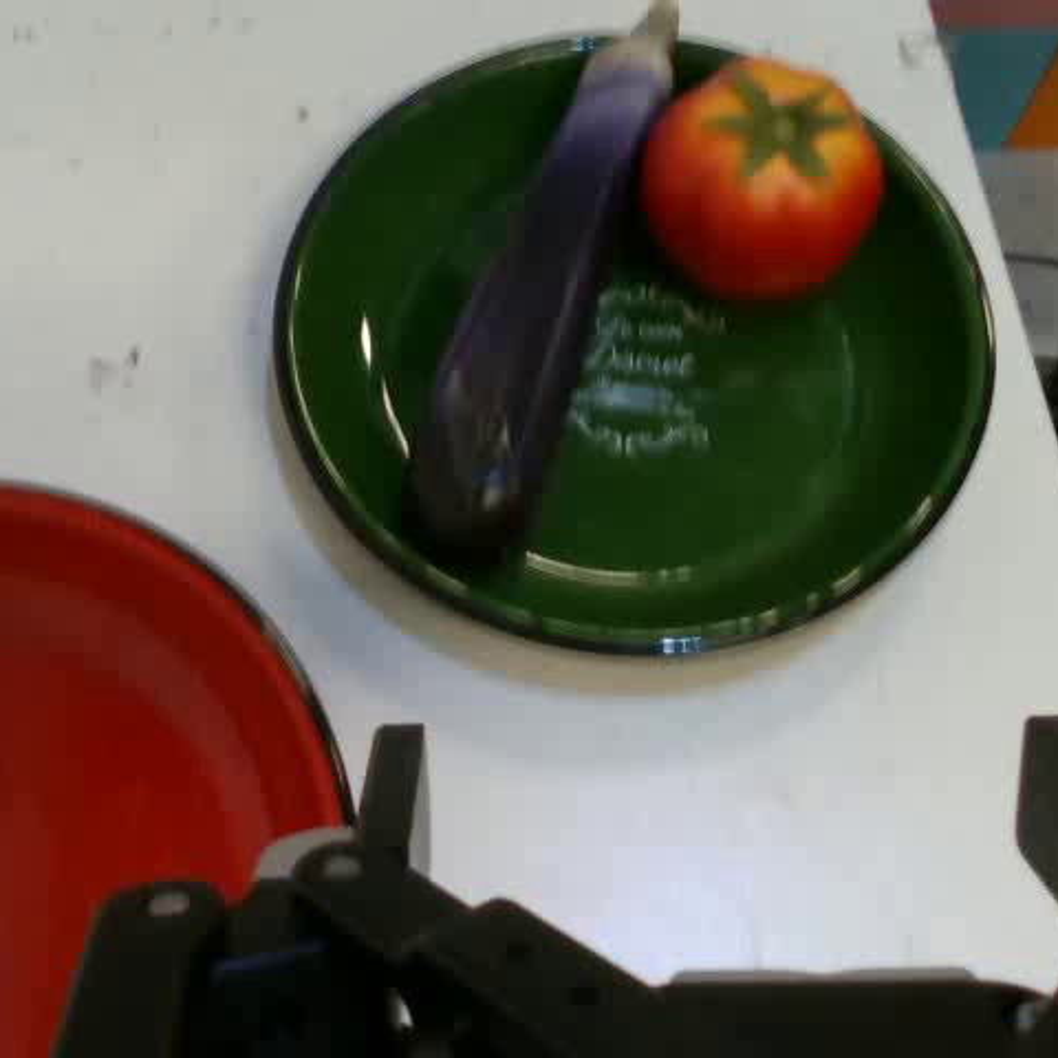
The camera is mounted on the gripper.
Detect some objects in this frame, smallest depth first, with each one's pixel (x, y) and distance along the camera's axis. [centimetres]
purple eggplant: [510, 369]; 40.3 cm
red tomato: [763, 179]; 40.6 cm
green plate: [724, 472]; 43.0 cm

